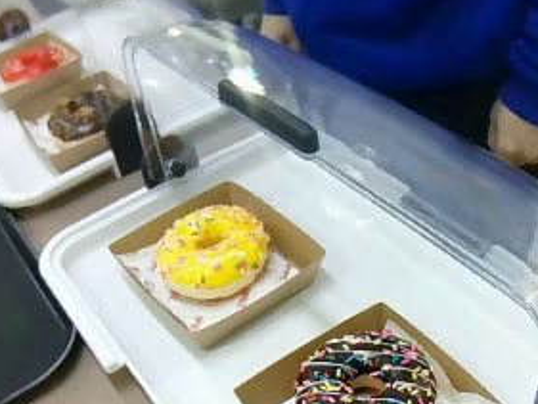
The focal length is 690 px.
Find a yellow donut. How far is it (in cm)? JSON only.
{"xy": [215, 249], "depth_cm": 55.4}
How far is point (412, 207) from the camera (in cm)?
33.7
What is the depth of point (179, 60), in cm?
46.7
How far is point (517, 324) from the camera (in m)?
0.509
